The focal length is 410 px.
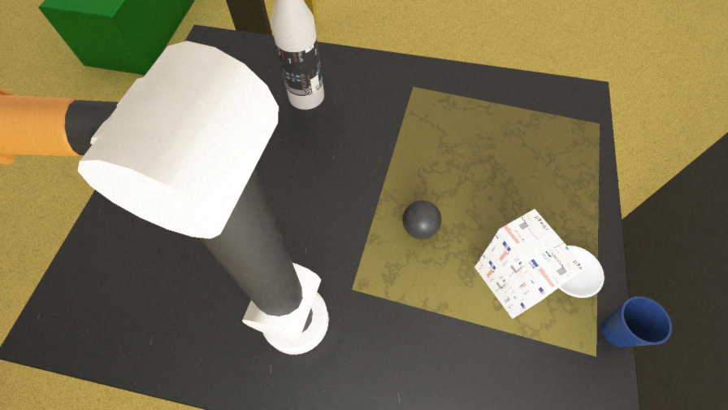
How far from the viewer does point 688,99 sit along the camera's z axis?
1.663m

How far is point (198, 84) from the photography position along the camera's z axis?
0.709 ft

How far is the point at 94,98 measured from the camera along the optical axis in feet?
5.575

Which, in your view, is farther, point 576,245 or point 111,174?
point 576,245

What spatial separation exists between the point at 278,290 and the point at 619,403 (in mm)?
528

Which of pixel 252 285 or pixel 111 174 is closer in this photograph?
pixel 111 174

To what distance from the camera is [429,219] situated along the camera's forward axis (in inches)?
26.37

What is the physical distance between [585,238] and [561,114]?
0.281m

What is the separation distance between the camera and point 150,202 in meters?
0.222

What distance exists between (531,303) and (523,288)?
0.075 feet

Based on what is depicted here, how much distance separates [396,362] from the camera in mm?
626

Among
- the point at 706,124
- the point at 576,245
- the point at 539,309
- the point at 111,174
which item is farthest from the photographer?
the point at 706,124

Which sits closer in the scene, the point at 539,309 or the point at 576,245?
the point at 539,309

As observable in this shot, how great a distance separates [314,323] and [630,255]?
43.75 inches

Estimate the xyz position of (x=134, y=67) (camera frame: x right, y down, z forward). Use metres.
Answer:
(-0.962, -0.574, 1.726)

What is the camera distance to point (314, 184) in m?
0.778

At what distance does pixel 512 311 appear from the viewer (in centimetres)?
64.2

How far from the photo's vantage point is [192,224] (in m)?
0.233

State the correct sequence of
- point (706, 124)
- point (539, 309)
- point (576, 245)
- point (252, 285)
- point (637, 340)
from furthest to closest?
point (706, 124) → point (576, 245) → point (539, 309) → point (637, 340) → point (252, 285)

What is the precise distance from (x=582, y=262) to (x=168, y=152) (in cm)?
68.6

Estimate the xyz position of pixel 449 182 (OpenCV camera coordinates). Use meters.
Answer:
(0.162, -0.042, 0.776)

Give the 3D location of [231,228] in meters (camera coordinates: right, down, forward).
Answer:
(-0.092, 0.017, 0.284)

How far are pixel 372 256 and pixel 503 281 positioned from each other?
0.215 metres
